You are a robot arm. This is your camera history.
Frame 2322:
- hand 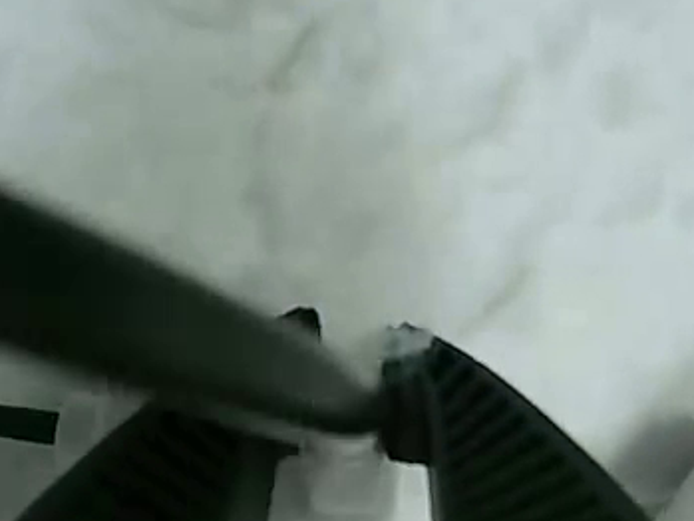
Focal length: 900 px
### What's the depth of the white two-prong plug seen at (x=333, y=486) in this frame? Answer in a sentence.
The distance from the camera to the white two-prong plug seen at (x=333, y=486) comes out to 13.0cm.

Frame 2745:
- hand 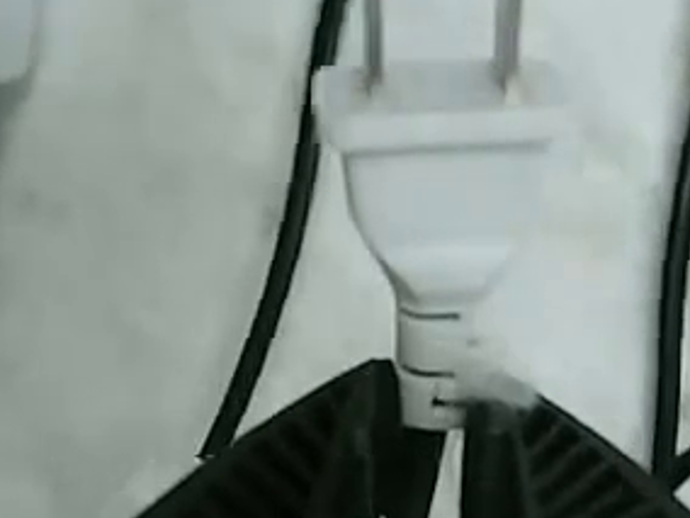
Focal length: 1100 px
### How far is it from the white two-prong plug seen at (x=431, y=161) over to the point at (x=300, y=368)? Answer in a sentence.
The Euclidean distance from the white two-prong plug seen at (x=431, y=161) to the point at (x=300, y=368) measures 13.0cm.

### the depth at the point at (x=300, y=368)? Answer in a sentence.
By my estimate, the point at (x=300, y=368) is 24.3cm from the camera.

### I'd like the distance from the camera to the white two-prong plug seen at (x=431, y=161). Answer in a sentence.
The white two-prong plug seen at (x=431, y=161) appears at a camera distance of 11.9cm.

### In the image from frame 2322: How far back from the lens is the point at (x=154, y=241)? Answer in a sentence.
In camera coordinates, the point at (x=154, y=241) has a depth of 14.6cm.

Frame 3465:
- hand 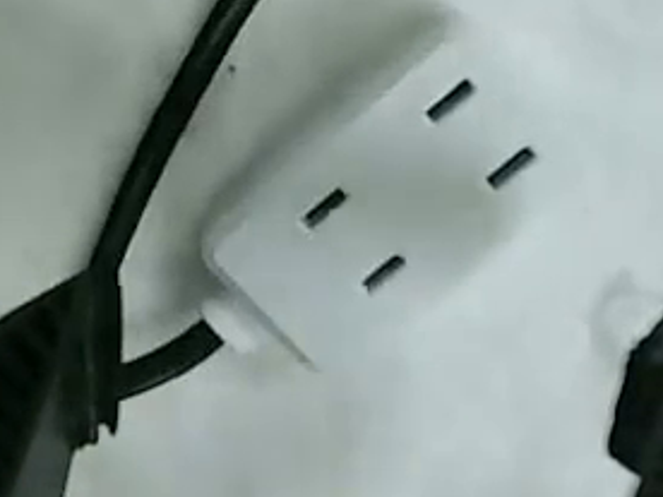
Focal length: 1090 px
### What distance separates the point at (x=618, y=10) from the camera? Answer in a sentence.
The distance from the camera to the point at (x=618, y=10) is 16.0cm.

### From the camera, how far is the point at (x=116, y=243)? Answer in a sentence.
From the lens, the point at (x=116, y=243) is about 16.3cm away.

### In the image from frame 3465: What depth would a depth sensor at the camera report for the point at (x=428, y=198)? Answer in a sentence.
The distance from the camera to the point at (x=428, y=198) is 14.7cm.

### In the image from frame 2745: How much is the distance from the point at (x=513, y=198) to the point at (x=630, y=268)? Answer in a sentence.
Going straight from the point at (x=513, y=198) to the point at (x=630, y=268) covers 10.1cm.

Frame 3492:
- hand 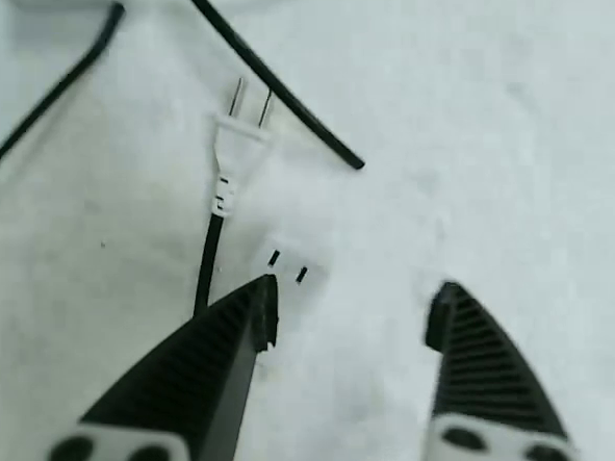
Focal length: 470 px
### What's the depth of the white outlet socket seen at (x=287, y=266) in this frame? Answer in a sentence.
Relative to the camera, the white outlet socket seen at (x=287, y=266) sits at a depth of 19.0cm.

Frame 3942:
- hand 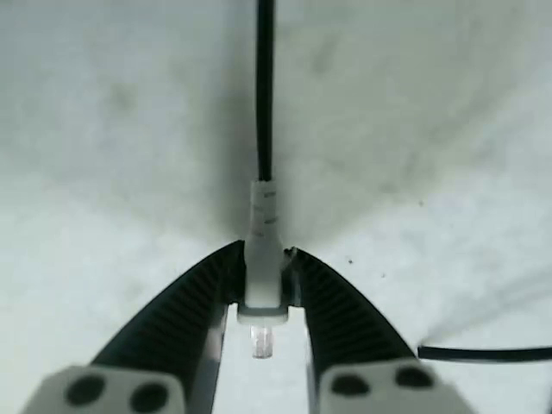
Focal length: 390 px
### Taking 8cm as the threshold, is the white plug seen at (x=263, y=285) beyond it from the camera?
yes

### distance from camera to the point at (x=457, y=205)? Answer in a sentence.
The camera is separated from the point at (x=457, y=205) by 13.4cm.

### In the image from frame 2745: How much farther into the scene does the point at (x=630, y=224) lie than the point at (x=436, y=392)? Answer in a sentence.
The difference in camera distance, the point at (x=630, y=224) minus the point at (x=436, y=392), is 8.1cm.

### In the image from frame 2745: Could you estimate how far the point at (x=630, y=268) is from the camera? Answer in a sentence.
By my estimate, the point at (x=630, y=268) is 21.3cm from the camera.

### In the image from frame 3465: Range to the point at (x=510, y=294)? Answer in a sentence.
The distance from the camera to the point at (x=510, y=294) comes out to 17.1cm.

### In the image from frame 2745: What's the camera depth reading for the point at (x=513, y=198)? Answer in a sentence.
The camera sees the point at (x=513, y=198) at a depth of 12.0cm.

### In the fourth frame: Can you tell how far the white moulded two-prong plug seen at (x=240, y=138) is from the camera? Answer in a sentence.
Relative to the camera, the white moulded two-prong plug seen at (x=240, y=138) sits at a depth of 17.8cm.

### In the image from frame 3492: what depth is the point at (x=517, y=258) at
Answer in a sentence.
Seen from the camera, the point at (x=517, y=258) lies at a depth of 17.8cm.

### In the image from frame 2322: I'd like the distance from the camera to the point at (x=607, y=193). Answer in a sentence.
Along the camera's viewing axis, the point at (x=607, y=193) is 13.9cm out.

